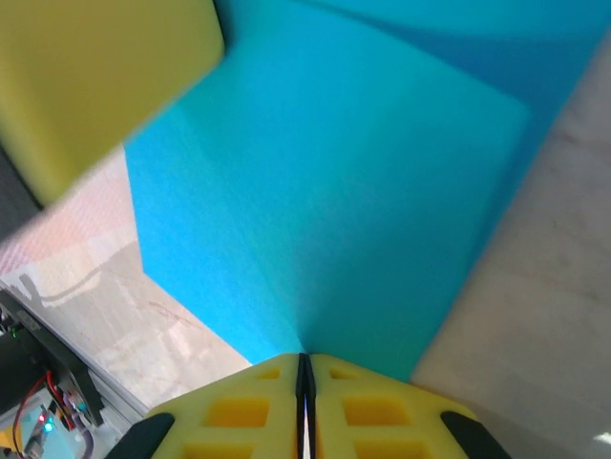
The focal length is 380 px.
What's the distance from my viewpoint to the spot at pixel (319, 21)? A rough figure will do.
about 54 mm
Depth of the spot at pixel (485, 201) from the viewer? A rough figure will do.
about 51 mm
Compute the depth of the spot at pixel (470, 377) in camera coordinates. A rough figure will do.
about 65 mm
